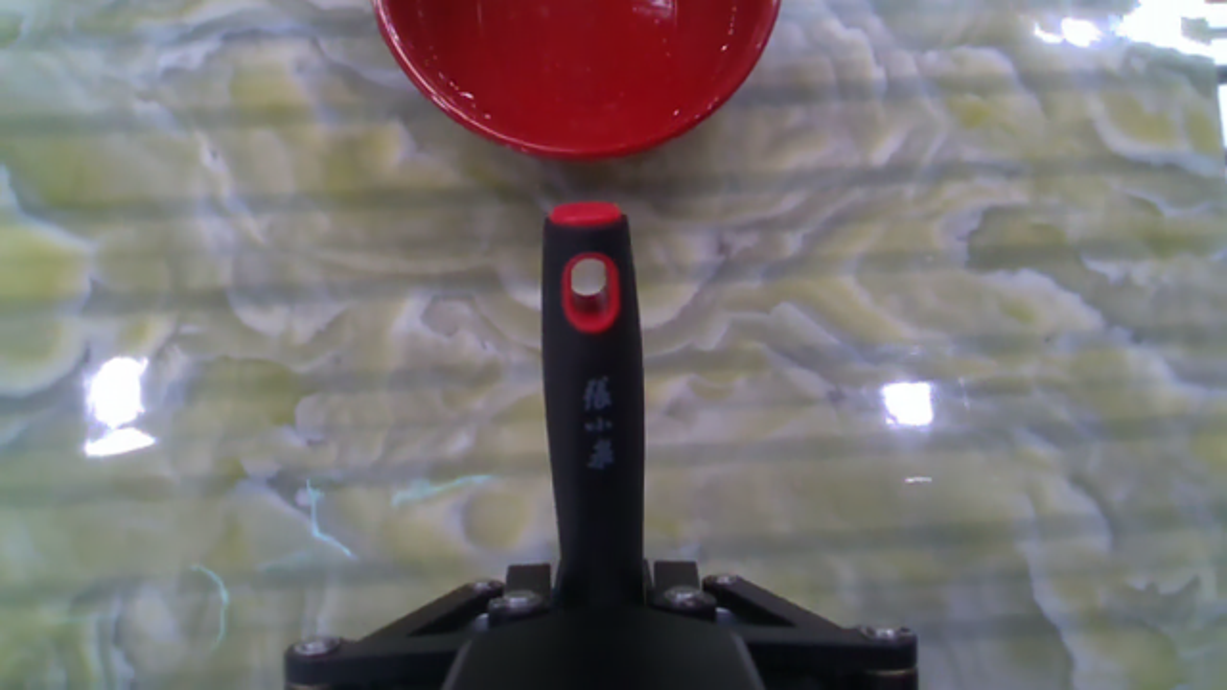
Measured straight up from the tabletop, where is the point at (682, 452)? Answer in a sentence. It's 0.000 meters up.
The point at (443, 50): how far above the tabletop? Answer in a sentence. Its height is 0.023 meters.
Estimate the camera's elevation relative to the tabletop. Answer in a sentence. It's 0.375 meters up.
